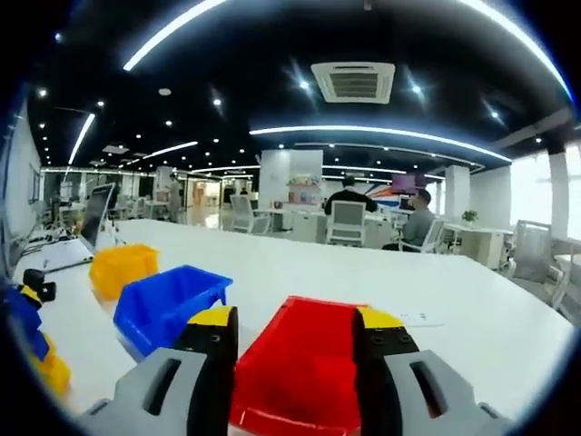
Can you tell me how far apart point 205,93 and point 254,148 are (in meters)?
2.612

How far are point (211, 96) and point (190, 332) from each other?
351.7 cm

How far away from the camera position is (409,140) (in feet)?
12.149

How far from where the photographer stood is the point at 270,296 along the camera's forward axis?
0.381m

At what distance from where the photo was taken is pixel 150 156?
170.32 inches

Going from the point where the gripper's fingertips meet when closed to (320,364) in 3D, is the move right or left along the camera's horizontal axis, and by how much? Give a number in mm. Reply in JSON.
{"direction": "right", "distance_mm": 22}

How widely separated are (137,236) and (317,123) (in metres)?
3.720

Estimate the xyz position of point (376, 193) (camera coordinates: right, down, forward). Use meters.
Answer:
(2.230, -0.706, 4.853)

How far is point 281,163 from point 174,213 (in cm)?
323.8

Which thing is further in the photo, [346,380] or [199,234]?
[199,234]

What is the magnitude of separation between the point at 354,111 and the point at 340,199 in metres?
1.785

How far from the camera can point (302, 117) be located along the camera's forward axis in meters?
3.375

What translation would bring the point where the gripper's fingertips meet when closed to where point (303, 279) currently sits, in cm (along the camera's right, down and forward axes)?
(1.3, 10.1, 35.8)

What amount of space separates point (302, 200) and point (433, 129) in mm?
3269

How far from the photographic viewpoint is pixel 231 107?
295.3 centimetres

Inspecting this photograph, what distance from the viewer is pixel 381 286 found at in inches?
17.31

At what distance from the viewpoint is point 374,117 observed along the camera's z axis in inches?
119.21

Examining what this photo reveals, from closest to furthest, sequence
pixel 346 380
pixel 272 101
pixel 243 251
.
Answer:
pixel 346 380
pixel 243 251
pixel 272 101

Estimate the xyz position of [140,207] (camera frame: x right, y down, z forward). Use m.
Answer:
(-4.221, -0.337, 3.991)

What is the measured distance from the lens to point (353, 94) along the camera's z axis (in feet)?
6.863

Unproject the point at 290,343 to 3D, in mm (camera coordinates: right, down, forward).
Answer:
(-4, 165, 216)

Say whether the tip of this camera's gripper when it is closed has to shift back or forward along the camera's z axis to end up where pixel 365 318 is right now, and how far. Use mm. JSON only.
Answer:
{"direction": "back", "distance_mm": 40}

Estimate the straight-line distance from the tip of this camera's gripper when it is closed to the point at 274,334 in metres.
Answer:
0.083

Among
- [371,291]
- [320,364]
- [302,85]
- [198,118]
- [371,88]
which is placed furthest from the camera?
[198,118]

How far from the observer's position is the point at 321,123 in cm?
353.9

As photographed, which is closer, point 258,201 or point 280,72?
point 280,72

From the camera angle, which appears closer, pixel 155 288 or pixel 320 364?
pixel 320 364
